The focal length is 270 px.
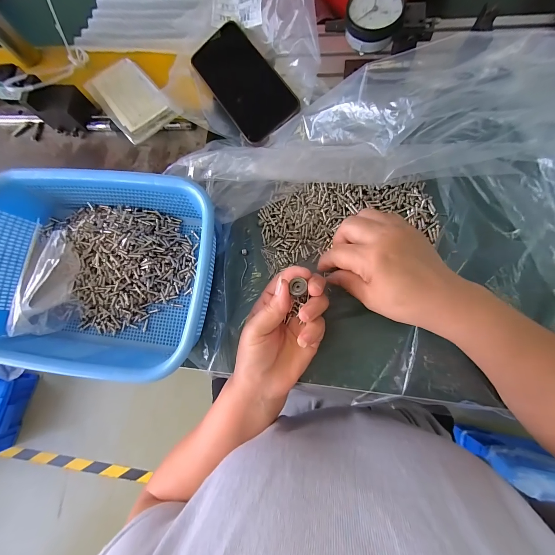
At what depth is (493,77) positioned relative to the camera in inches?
10.13

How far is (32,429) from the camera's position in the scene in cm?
118.4

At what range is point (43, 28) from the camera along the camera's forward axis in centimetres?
49.1

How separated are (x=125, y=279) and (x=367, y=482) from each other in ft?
1.018

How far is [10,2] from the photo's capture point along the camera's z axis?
1.528ft

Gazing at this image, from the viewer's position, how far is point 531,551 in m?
0.150

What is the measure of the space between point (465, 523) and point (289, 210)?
11.85 inches

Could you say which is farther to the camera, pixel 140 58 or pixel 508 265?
pixel 140 58

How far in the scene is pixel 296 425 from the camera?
0.907 feet

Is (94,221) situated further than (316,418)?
Yes

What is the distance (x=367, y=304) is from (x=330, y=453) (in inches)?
5.20

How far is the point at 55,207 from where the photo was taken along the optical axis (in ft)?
1.194

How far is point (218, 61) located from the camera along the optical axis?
0.350 meters

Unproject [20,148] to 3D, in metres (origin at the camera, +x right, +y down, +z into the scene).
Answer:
(-0.362, -0.182, 0.379)

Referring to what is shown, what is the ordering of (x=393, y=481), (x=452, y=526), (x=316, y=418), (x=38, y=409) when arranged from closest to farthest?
(x=452, y=526)
(x=393, y=481)
(x=316, y=418)
(x=38, y=409)

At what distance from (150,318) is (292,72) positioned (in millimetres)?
350

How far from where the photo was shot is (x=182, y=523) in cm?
21.0

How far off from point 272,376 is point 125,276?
0.207 m

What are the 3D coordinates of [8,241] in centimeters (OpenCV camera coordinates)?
(-33.8, -4.5, 33.7)

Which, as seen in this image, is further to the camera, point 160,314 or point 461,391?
point 160,314

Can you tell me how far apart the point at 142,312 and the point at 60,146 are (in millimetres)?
264

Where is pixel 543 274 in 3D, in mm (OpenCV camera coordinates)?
(273, -4, 275)

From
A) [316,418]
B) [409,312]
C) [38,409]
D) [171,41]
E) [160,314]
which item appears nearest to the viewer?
[409,312]
